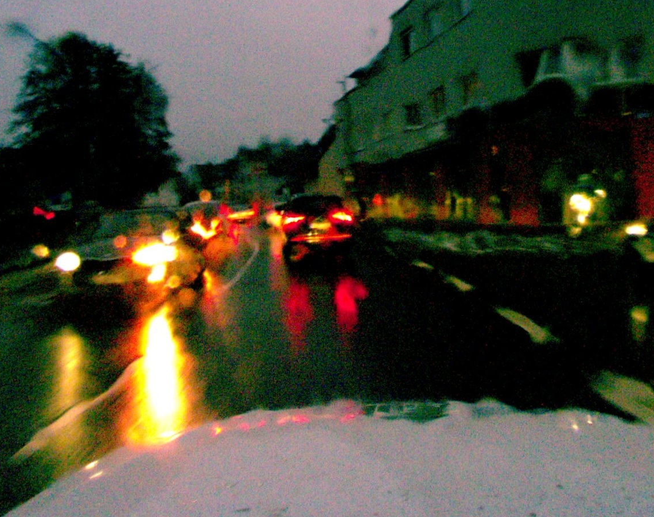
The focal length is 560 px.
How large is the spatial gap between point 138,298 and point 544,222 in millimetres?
13291

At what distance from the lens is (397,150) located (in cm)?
2862

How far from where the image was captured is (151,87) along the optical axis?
55.0 meters

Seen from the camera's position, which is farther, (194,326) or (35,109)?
(35,109)

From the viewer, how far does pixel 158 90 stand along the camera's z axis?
55254 millimetres

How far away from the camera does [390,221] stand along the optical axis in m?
31.6

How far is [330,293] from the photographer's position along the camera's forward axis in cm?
1364

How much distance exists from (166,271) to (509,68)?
13.7 meters

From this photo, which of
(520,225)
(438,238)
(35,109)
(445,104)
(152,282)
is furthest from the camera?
(35,109)

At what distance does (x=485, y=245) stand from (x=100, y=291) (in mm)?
9091

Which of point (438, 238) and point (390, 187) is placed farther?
point (390, 187)

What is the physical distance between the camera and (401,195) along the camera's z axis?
96.0 feet

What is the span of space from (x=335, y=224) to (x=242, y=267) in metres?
2.46

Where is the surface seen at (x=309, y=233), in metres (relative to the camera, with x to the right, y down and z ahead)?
(-0.36, -0.62, 13.44)

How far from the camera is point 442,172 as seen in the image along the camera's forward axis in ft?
76.8

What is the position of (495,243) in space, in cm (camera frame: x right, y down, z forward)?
(454, -40, 1443)

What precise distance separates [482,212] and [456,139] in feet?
10.5

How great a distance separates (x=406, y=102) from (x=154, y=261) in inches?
796

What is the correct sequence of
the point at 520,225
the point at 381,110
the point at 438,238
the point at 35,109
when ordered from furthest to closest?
the point at 35,109 → the point at 381,110 → the point at 520,225 → the point at 438,238

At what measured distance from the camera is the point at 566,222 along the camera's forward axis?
17.3m

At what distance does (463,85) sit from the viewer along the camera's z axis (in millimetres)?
20982

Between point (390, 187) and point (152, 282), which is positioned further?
point (390, 187)

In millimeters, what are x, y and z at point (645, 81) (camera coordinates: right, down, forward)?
(10069, -5450, 15935)
